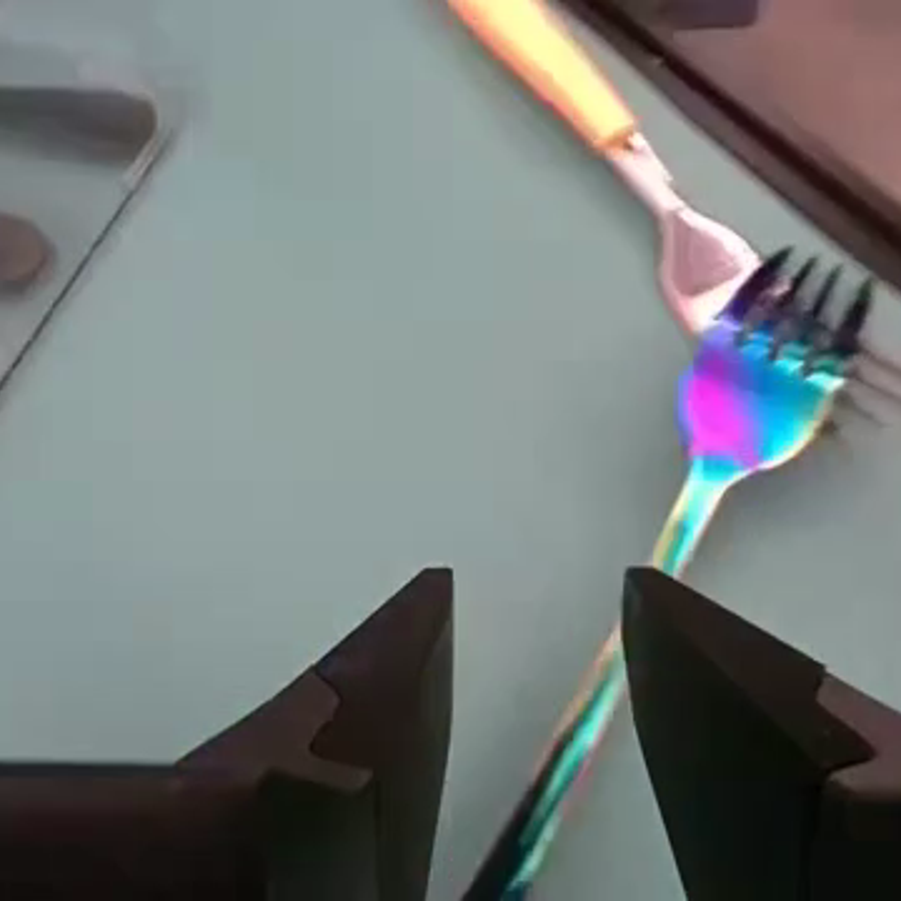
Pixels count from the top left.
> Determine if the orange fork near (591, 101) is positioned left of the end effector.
No.
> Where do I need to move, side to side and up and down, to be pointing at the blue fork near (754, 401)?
The gripper is lined up with the blue fork near (754, 401) once it moves 43 mm to the right and 15 mm up.
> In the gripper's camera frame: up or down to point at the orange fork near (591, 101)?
In the gripper's camera frame, the direction toward the orange fork near (591, 101) is up.
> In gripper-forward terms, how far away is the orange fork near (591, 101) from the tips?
Along the gripper's pointing direction, the orange fork near (591, 101) lies ahead of the fingertips by 120 mm.
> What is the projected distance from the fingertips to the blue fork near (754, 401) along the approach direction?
The remaining forward travel before the fingers are even with the blue fork near (754, 401) is 46 mm.
